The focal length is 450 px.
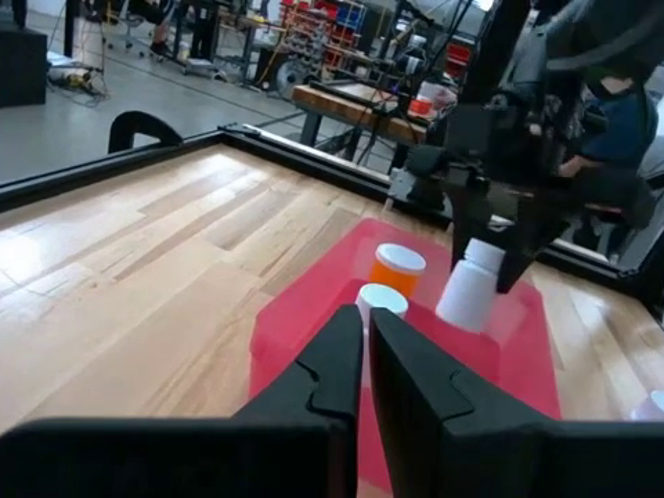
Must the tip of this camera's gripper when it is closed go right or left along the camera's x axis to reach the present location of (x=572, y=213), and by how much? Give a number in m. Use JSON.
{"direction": "right", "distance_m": 0.161}

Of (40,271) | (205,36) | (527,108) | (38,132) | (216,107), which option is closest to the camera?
(527,108)

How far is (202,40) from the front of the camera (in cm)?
443.8

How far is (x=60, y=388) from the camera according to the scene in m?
0.262

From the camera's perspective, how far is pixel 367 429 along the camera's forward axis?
0.819 ft

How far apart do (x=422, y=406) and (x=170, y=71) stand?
519.3 cm

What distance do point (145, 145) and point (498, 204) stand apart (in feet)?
1.576

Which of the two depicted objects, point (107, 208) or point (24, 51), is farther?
point (24, 51)

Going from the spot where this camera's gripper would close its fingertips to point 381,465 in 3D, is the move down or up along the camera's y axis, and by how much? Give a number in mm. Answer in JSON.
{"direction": "down", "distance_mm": 106}

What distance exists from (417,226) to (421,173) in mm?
284

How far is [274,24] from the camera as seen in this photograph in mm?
4147

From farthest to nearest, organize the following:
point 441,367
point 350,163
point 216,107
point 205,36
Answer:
point 205,36, point 216,107, point 350,163, point 441,367

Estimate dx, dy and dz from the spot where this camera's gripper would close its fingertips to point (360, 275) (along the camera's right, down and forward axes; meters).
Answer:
(0.019, 0.007, 0.345)

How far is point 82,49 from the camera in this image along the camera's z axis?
3.866m

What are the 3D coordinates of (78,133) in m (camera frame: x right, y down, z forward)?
(-1.609, -0.732, 2.813)

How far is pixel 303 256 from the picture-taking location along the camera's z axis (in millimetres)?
497

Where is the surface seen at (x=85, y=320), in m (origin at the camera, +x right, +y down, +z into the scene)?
(-0.176, 0.051, 0.315)

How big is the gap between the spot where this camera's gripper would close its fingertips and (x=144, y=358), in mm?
241

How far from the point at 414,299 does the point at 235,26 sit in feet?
14.992

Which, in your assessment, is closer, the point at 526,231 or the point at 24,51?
the point at 526,231

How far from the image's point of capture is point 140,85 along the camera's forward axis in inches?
152.42

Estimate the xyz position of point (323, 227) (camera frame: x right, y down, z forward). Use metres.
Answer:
(-0.012, -0.028, 0.584)

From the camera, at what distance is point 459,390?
6.7cm

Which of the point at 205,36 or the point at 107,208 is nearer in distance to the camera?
the point at 107,208

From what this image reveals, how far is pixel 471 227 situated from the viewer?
1.224 feet

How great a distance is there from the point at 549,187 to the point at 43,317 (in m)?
0.366

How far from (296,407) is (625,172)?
0.313 m
